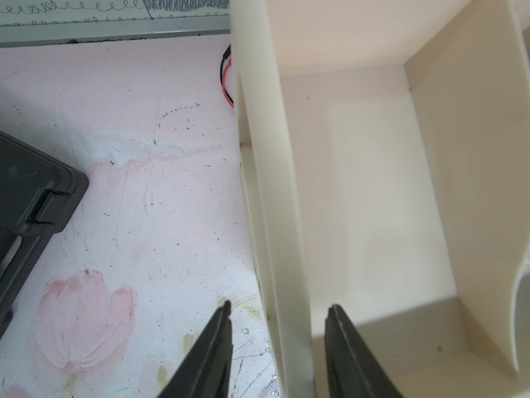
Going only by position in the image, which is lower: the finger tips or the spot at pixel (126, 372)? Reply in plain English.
In the image, the spot at pixel (126, 372) appears lower than the finger tips.
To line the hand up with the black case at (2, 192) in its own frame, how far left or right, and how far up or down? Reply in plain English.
To line the gripper up with the black case at (2, 192) in its own frame, it should move 27.0 centimeters to the left and 3.2 centimeters down.
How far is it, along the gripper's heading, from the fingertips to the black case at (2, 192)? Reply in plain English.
The axial distance from the jaws to the black case at (2, 192) is 15.1 centimeters.
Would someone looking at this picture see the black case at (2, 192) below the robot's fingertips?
No.
